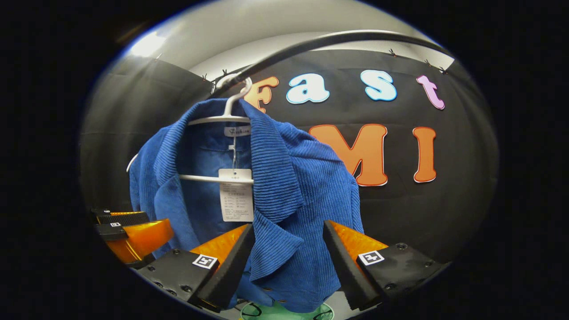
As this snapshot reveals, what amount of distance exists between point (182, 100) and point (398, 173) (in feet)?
4.949

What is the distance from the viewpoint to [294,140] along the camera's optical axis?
0.206m

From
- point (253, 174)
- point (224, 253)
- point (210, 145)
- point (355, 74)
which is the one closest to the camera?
point (224, 253)

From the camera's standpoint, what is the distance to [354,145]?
1.977 ft

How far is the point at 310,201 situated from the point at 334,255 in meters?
0.109

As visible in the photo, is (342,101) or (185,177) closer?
(185,177)

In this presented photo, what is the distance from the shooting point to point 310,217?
0.642ft

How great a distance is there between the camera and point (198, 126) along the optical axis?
0.194 metres

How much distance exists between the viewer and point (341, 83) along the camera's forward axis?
2.091 feet

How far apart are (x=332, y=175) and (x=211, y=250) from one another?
0.190 m

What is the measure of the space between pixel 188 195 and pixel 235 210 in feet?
0.293

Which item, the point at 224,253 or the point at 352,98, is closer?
the point at 224,253

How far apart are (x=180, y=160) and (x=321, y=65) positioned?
3.133 feet

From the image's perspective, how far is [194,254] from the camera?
62mm

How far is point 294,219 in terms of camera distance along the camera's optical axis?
0.191 m

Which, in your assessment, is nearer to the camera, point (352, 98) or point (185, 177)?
point (185, 177)

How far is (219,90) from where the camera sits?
215 millimetres

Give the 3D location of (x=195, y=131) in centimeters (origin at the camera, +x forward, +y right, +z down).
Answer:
(19.5, -14.8, -5.9)

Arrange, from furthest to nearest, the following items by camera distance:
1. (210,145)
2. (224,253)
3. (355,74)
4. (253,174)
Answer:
(355,74)
(210,145)
(253,174)
(224,253)

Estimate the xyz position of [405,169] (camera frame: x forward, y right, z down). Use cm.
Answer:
(49.3, 56.0, 3.0)

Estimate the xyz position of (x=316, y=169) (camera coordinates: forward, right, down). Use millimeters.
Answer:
(202, 44, 9)

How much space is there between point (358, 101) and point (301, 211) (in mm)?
697

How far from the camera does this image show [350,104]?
2.023 feet
